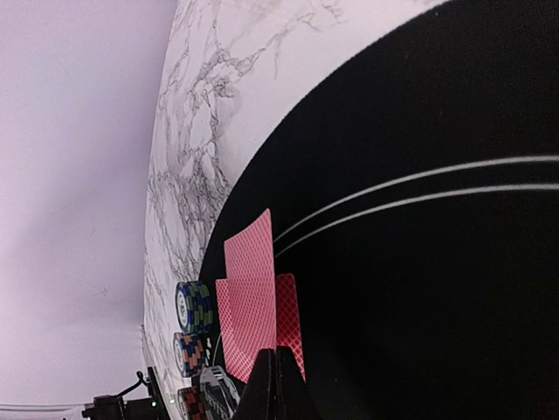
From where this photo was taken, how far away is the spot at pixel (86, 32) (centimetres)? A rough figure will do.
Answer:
38 centimetres
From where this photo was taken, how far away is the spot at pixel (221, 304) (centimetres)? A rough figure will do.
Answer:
18 centimetres
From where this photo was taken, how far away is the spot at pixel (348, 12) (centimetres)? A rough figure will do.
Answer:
10 centimetres
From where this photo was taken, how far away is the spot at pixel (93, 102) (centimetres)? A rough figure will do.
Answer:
43 centimetres
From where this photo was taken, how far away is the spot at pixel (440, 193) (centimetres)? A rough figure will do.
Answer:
7 centimetres
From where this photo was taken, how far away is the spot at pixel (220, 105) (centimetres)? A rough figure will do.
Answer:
20 centimetres
